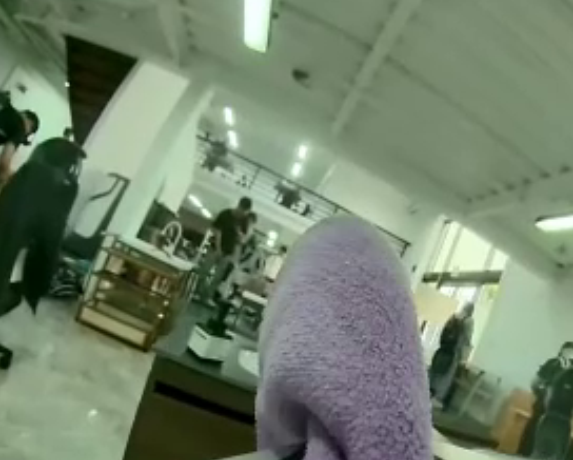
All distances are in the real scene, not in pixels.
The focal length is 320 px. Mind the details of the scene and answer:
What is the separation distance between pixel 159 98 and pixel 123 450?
4.027m

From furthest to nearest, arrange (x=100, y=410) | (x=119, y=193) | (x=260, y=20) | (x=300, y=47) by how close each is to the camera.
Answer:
(x=119, y=193), (x=300, y=47), (x=260, y=20), (x=100, y=410)

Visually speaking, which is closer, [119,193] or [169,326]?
[169,326]

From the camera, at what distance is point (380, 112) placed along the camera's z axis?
3.028 meters

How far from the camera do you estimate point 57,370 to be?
1621 mm

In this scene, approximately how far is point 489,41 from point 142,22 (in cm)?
350.1

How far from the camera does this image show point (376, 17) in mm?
2052

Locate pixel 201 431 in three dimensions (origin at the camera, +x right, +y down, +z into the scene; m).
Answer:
(-0.201, 0.425, 0.609)

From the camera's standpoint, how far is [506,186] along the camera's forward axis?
289.0cm

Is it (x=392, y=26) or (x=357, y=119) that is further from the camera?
(x=357, y=119)

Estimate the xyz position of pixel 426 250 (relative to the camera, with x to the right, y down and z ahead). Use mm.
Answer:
(2511, 315, 5385)

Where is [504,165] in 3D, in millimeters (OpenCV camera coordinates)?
(2051, -696, 2645)

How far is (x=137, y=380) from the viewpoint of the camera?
6.510 feet

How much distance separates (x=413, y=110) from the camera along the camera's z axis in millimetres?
2730

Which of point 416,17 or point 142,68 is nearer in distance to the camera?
point 416,17

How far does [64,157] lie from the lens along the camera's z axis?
1334mm

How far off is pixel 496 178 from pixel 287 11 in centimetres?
250.7

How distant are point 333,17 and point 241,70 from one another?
1516 mm

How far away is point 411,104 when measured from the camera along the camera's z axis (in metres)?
2.665

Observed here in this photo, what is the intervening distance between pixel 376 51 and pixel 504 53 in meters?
0.889

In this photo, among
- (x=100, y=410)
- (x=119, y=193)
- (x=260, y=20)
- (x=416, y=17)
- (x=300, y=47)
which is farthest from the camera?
(x=119, y=193)

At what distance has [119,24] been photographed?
11.227ft

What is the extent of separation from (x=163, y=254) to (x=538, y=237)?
4.453 m
